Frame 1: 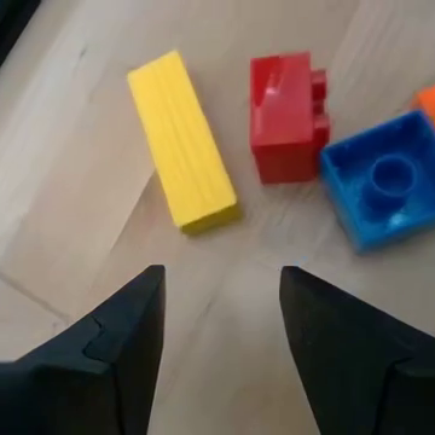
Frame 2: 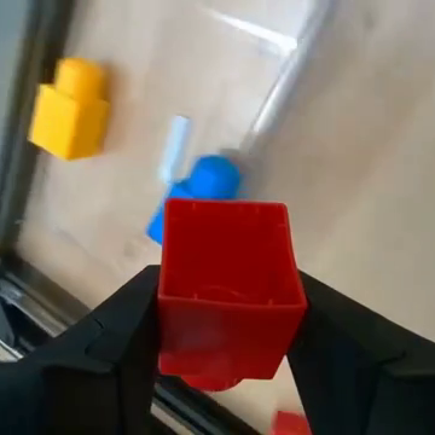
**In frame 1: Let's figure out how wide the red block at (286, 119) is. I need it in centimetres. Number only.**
2.2

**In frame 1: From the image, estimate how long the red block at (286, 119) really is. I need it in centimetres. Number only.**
4.1

